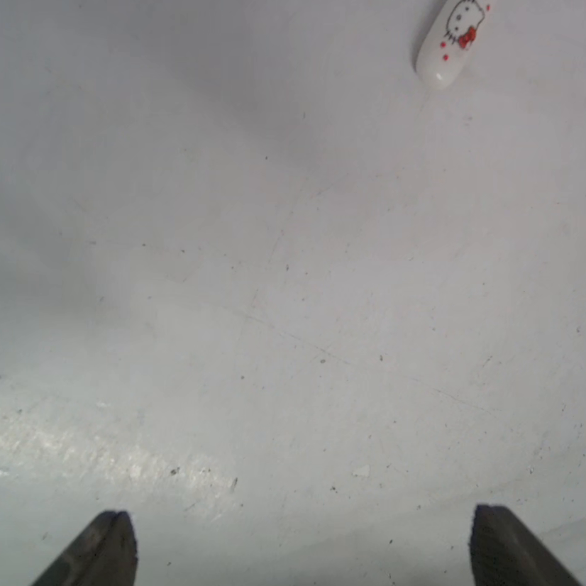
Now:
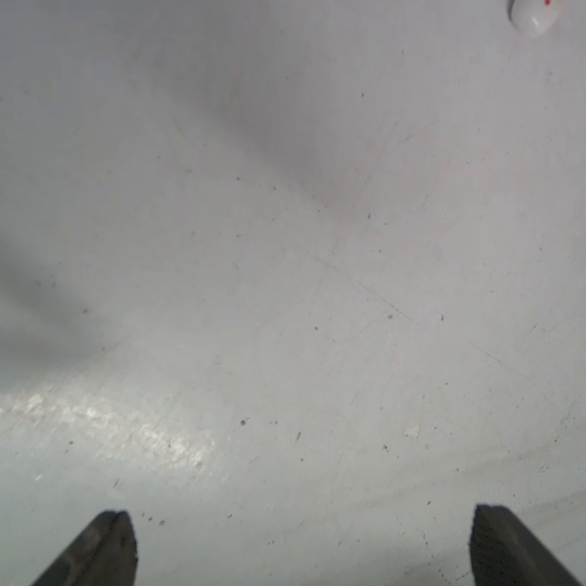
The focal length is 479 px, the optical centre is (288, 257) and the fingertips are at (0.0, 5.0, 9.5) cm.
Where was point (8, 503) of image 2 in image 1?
out of view
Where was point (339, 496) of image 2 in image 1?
[287, 539]
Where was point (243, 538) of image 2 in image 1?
[186, 585]
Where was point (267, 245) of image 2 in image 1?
[181, 303]
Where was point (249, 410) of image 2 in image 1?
[179, 460]
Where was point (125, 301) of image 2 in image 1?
[39, 366]
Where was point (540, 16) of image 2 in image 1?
[442, 70]
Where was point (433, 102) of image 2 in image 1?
[343, 157]
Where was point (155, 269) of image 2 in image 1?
[66, 334]
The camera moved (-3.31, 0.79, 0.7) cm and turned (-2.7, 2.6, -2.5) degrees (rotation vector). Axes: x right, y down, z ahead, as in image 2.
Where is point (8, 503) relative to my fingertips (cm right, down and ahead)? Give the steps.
Same point in image 1: out of view, so can't triangulate
Depth by eye ≈ 11.9 cm
Right of the camera ≈ -7.0 cm
Down from the camera ≈ 5.7 cm
From the fingertips = (right, down, depth) - fingertips = (-7.0, 5.7, 11.9) - (0.0, 5.0, 9.5) = (-7.0, 0.7, 2.4) cm
Would the fingertips close on that exact spot? no
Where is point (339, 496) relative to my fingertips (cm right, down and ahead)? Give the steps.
Same point in image 1: (287, 539)
Lens distortion: small
Corrected for the turn = (287, 539) rotated by (2.7, -2.6, 2.5) degrees = (254, 509)
Shift in x = 254 - 339 = -85 px
Pixels from centre = 254 - 288 = -34 px
Depth = (focal length * move right - pixels from centre * move ahead) / shift = (479 * (-3.31) - (-34) * 0.7) / (-85) = (-1585.49 - (-23.8)) / (-85) = -1561.69 / (-85) = 18.4 cm
Right of the camera ≈ 1.9 cm
Down from the camera ≈ 8.6 cm
From the fingertips = (right, down, depth) - fingertips = (1.9, 8.6, 18.4) - (0.0, 5.0, 9.5) = (1.9, 3.6, 8.9) cm
Would the fingertips close on that exact spot? no
